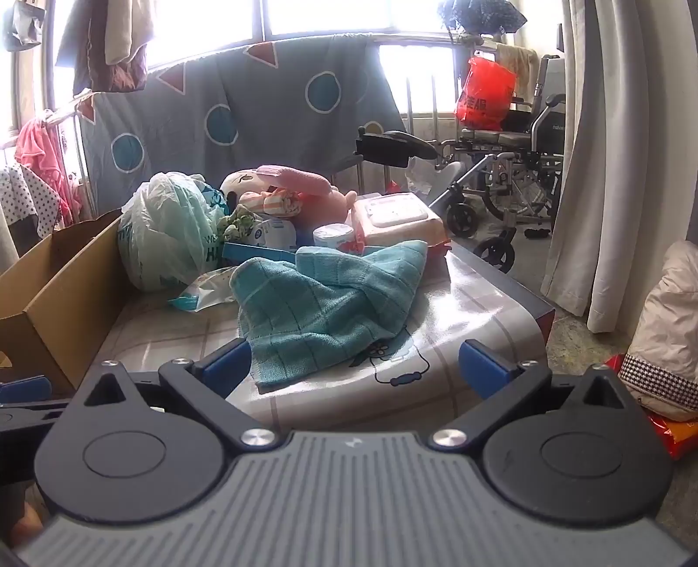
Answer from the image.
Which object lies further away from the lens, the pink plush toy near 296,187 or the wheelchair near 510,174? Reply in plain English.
The wheelchair is the more distant one.
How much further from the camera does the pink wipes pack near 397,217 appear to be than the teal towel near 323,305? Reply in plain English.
Depth difference is 0.10 meters.
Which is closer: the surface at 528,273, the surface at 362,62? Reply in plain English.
The surface at 528,273 is closer.
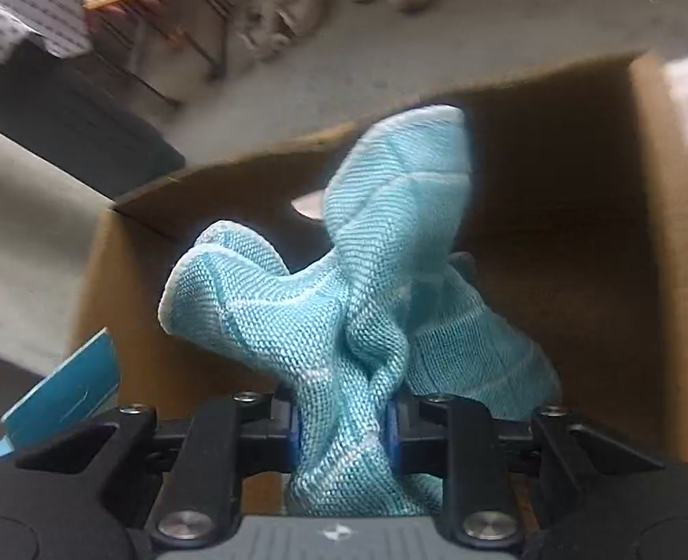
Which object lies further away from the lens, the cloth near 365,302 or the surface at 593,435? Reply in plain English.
The cloth near 365,302 is the more distant one.
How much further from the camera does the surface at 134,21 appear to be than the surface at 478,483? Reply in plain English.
Depth difference is 1.40 meters.
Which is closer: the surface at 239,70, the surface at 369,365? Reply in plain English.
The surface at 369,365 is closer.
